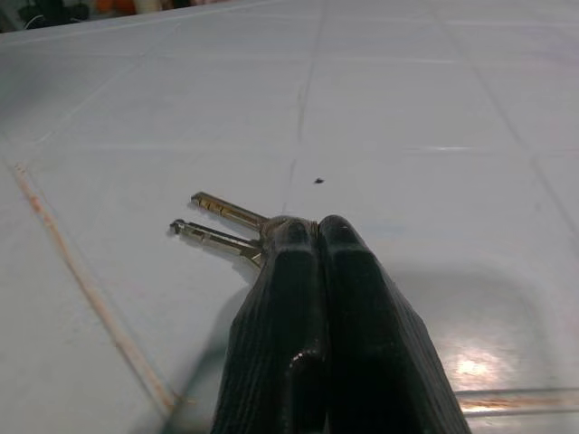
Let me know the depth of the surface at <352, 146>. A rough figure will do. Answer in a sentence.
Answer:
In camera coordinates, the surface at <352, 146> has a depth of 17 cm.
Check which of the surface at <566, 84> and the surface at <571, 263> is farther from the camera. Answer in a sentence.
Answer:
Of the surface at <566, 84> and the surface at <571, 263>, the one with the larger depth is the surface at <566, 84>.
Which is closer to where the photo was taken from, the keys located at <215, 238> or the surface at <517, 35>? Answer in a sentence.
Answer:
In this photo, of the keys located at <215, 238> and the surface at <517, 35>, the one closer to the camera is the keys located at <215, 238>.
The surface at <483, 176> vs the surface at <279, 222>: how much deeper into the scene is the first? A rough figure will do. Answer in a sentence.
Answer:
The surface at <483, 176> is farther from the camera than the surface at <279, 222> by 3 cm.
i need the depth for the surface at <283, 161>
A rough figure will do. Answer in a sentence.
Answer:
The camera depth at the surface at <283, 161> is 16 cm.
